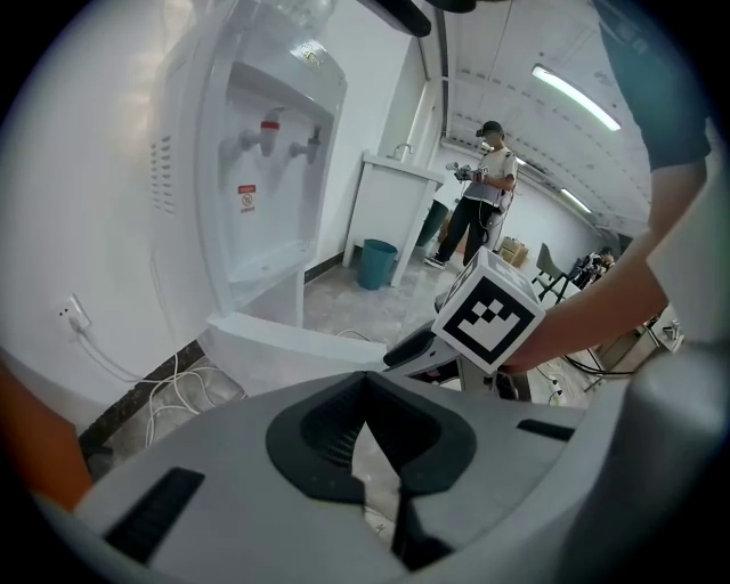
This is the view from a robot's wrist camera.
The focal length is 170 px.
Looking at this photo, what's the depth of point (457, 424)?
2 inches
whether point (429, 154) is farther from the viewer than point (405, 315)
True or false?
True
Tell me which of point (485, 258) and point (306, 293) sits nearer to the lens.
Point (485, 258)
